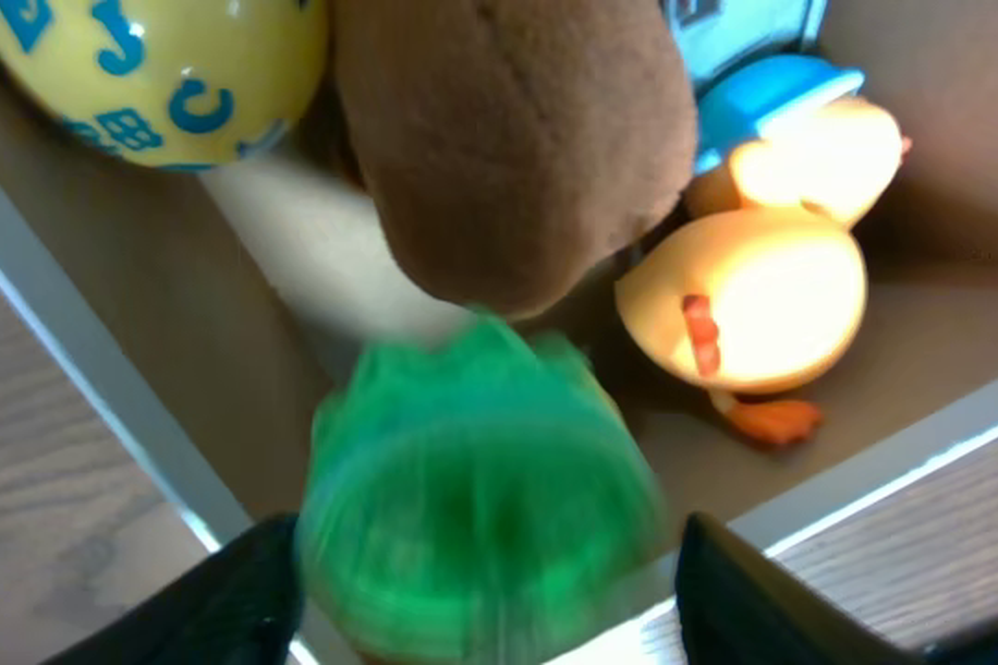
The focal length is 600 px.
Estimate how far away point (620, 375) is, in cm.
19.6
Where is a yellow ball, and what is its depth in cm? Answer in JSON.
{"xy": [178, 80], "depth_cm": 10.5}
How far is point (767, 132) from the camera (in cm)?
14.5
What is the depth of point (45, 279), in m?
0.093
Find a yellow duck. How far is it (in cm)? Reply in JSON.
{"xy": [742, 298], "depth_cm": 14.0}
